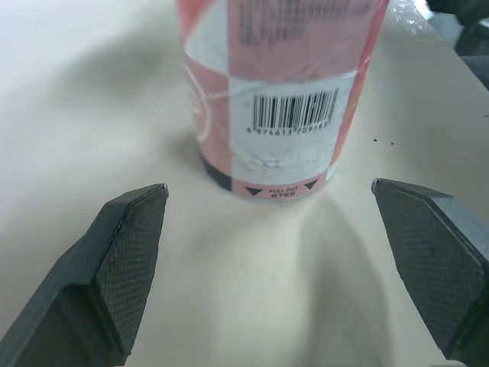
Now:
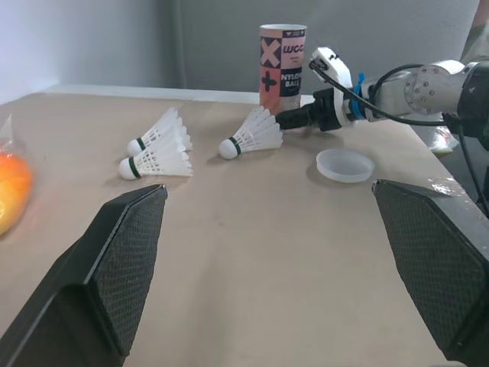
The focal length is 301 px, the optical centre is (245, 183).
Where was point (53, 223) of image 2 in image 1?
out of view
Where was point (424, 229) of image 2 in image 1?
on the gripper
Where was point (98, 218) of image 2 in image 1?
on the gripper
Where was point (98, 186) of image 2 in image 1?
out of view
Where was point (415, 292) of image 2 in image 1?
on the gripper
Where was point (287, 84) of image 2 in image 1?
out of view
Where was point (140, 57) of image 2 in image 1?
out of view
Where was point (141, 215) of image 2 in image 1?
on the gripper
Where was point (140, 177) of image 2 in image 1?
out of view
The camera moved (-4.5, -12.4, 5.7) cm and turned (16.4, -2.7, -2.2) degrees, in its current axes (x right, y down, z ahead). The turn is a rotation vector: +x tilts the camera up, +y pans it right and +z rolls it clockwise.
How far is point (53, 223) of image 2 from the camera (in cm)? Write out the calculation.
Match in image 1: out of view, so can't triangulate
Depth ≈ 26.8 cm
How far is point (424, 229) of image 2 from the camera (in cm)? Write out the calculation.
Match in image 1: it moves with the camera, so can't triangulate
Depth ≈ 7.3 cm
